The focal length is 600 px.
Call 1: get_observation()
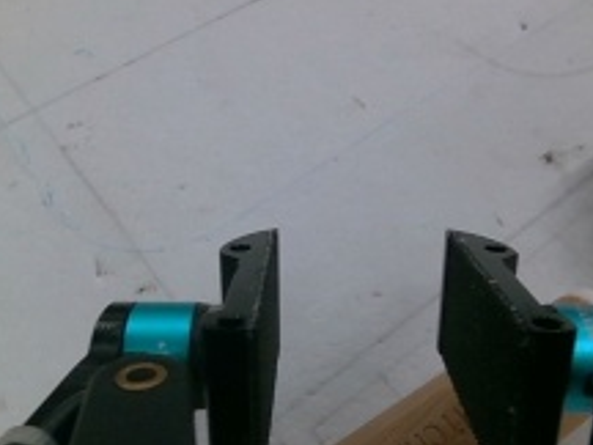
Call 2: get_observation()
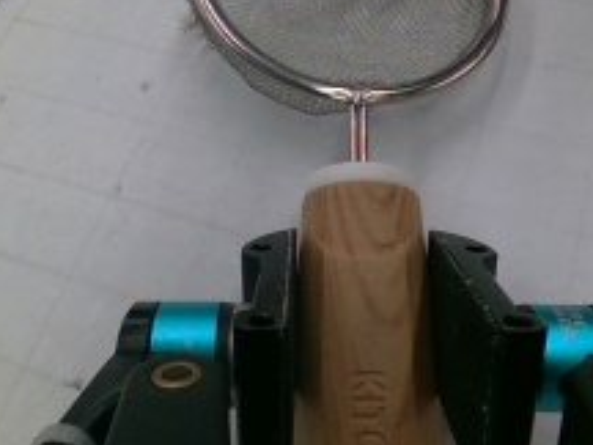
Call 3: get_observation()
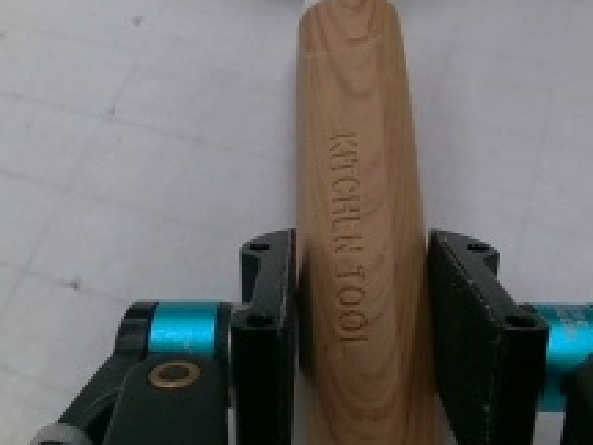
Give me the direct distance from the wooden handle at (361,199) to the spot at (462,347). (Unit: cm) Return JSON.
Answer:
{"answer_cm": 2.8}
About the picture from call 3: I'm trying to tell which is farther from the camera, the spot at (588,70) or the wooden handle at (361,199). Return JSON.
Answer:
{"answer": "spot at (588,70)"}
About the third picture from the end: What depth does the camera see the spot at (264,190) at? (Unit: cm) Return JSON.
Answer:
{"answer_cm": 16.6}
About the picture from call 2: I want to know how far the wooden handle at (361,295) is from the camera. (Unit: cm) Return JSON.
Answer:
{"answer_cm": 8.4}
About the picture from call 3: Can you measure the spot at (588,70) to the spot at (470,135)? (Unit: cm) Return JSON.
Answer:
{"answer_cm": 3.2}
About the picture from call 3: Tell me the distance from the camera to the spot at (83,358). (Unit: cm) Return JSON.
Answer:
{"answer_cm": 11.6}
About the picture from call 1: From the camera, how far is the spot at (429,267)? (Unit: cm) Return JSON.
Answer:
{"answer_cm": 14.8}
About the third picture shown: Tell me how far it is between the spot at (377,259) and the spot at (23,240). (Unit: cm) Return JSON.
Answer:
{"answer_cm": 8.1}
